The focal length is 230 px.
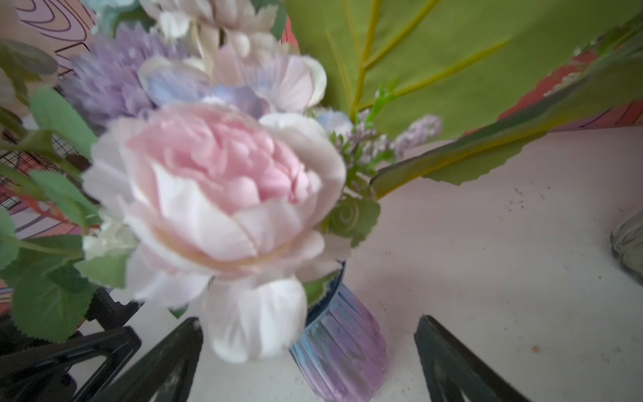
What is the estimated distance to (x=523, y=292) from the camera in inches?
10.75

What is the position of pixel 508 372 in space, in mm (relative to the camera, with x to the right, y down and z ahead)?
(208, 167, 233)

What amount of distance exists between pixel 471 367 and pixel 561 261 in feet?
1.131

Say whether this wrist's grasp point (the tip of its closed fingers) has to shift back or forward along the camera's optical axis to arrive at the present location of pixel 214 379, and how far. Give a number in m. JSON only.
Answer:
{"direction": "forward", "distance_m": 0.236}

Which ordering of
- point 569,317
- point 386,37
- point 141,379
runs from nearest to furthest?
point 141,379, point 386,37, point 569,317

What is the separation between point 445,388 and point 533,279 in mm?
306

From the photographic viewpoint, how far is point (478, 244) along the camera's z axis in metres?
0.329

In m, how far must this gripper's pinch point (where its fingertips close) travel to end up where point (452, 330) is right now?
0.268

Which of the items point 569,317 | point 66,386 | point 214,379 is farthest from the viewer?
point 214,379

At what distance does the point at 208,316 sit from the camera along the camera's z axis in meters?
0.061

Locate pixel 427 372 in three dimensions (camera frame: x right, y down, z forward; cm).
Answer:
(4.7, 6.3, 8.9)

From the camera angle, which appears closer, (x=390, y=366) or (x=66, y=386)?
(x=66, y=386)

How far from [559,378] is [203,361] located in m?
0.438

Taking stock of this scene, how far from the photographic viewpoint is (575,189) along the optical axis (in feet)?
1.098

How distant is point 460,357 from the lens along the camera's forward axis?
0.233ft

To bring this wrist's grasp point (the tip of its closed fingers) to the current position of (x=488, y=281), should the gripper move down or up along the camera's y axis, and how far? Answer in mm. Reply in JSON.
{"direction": "down", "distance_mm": 49}

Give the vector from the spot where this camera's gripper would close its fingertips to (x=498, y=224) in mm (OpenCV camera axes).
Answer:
(288, -16, 245)

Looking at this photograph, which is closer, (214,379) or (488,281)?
(488,281)

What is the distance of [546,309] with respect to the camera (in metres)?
0.256

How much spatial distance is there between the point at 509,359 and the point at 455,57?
1.012ft

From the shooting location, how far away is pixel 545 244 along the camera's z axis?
0.299m

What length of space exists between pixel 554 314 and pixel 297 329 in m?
0.347

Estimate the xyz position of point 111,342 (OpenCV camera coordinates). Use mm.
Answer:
(-111, 75, 127)

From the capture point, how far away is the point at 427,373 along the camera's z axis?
8.9 cm

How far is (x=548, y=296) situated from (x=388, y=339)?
19.1 centimetres

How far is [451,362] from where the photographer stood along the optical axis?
0.074 m

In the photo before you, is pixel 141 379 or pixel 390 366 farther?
pixel 390 366
